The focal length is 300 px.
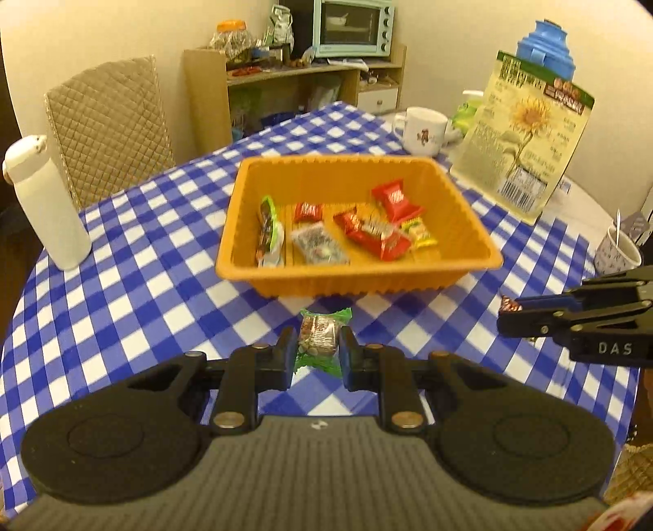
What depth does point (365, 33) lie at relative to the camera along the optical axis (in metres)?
1.091

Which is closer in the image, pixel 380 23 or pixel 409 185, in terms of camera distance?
pixel 409 185

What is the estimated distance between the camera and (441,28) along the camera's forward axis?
3.115ft

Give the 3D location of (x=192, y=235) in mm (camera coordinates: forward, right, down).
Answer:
(371, -165, -29)

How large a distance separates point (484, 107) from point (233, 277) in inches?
19.64

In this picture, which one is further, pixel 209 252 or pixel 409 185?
pixel 409 185

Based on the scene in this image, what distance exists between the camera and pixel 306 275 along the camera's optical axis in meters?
0.248

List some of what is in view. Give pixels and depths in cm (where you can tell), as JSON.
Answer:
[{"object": "white bottle", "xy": [45, 208]}, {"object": "green-wrapped candy", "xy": [319, 335], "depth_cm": 15.4}, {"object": "orange tray", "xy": [359, 282]}]

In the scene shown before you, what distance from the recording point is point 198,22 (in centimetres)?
87.9

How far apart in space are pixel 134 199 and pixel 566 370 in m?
0.649

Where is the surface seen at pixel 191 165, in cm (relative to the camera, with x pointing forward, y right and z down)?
(50.1, -23.2, -16.8)

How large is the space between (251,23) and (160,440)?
4.791 ft

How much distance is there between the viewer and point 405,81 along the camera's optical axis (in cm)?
126.3

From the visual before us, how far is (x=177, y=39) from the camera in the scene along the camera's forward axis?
2.887 ft

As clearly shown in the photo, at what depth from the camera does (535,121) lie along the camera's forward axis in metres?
0.372

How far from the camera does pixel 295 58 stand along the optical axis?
1.089m

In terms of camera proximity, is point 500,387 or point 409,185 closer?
point 500,387

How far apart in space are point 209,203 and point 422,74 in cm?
125.3
